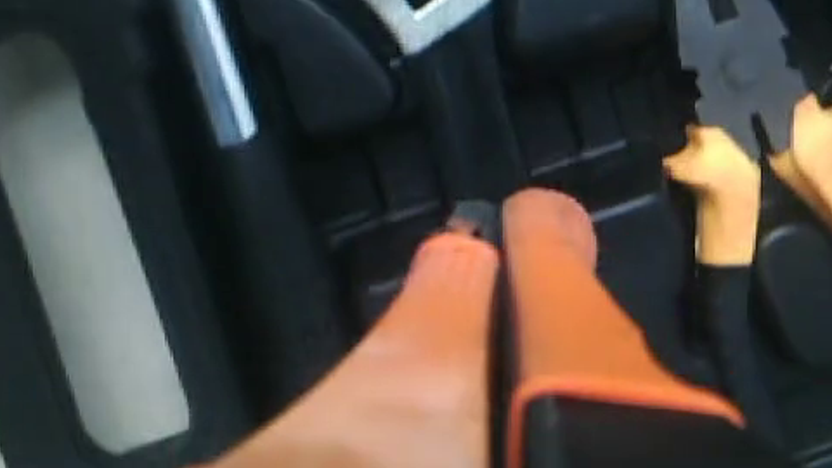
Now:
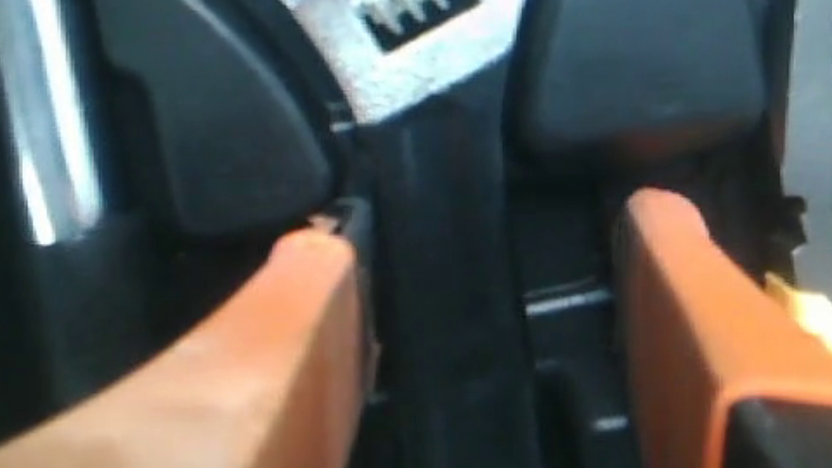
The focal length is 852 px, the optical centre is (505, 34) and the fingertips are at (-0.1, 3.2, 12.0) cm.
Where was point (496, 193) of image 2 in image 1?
[497, 91]
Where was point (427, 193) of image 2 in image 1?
[454, 94]
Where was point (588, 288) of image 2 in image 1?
[572, 153]
